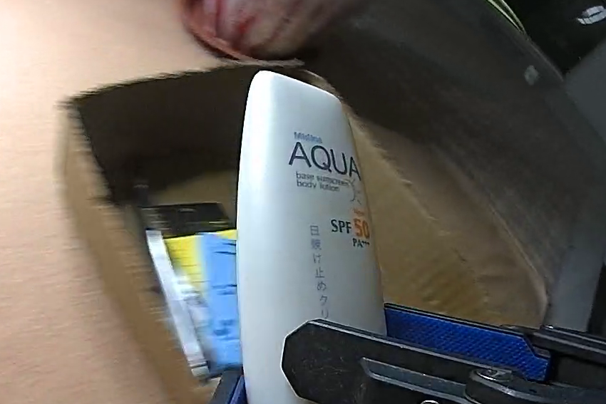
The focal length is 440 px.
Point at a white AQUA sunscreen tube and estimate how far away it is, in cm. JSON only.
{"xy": [305, 254], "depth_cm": 10.6}
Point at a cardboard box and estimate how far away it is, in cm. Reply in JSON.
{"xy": [167, 131], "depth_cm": 24.0}
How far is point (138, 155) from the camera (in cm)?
23.8
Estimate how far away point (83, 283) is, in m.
0.200
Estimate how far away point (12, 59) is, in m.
0.233
